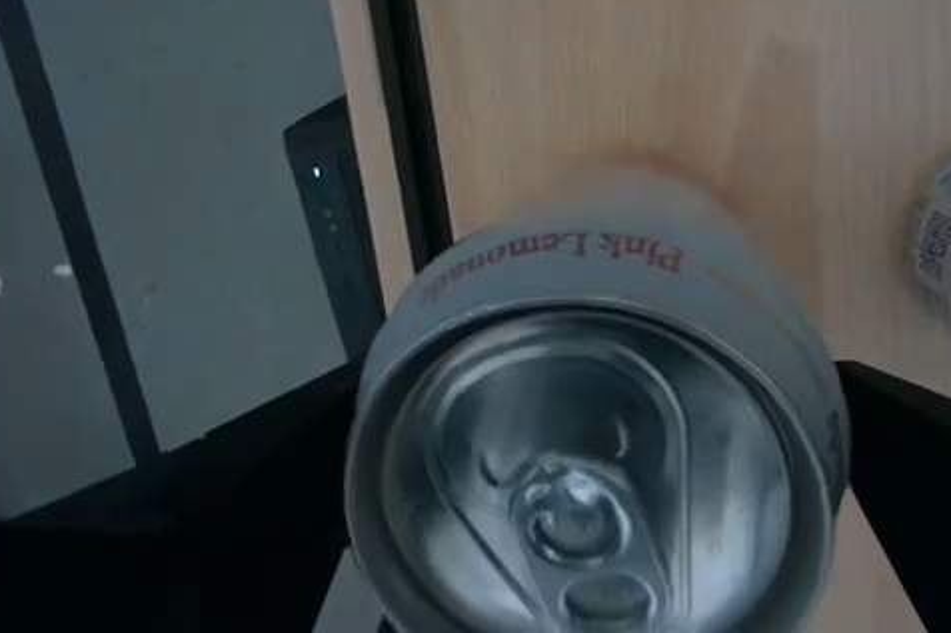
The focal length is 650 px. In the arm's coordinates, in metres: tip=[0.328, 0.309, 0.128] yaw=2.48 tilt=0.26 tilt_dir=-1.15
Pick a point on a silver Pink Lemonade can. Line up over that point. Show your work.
Silver Pink Lemonade can: at (592, 434)
Where the gripper would land: (615, 392)
Error right in the picture ≈ 0.002 m
Error up in the picture ≈ 0.008 m (measured parallel to the ground, though from here the point appears below the landing spot)
Picture right, in the arm's axes = (cos(yaw), sin(yaw)) = (cos(2.48), sin(2.48)) = (-0.789, 0.614)
Picture up, in the arm's axes = (-sin(yaw), cos(yaw)) = (-0.614, -0.789)
Move = error right × picture right + error up × picture up = 0.002 × (-0.789, 0.614) + 0.008 × (-0.614, -0.789) = (-0.006, -0.005) m
New position = tip + move = (0.328, 0.309) + (-0.006, -0.005) = (0.322, 0.304) m
Length of the move = √((-0.006)² + (-0.005)²) = 0.008 m
Lined up already (within 0.02 m)? 0.008 < 0.02, so yes
